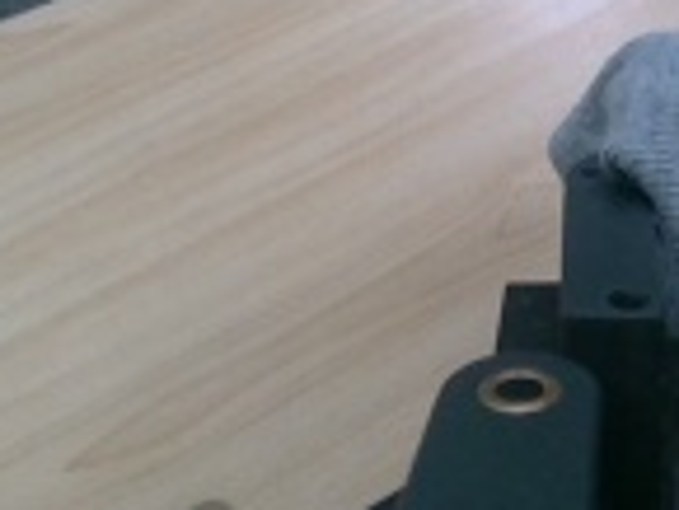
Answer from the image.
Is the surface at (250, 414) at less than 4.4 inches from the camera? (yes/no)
No

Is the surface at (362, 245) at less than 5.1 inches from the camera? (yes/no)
No

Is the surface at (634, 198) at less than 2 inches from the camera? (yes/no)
No

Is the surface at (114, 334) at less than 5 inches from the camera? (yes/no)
No

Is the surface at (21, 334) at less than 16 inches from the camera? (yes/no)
Yes

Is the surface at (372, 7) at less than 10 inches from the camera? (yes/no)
No

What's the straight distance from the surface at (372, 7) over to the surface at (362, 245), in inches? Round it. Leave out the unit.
4

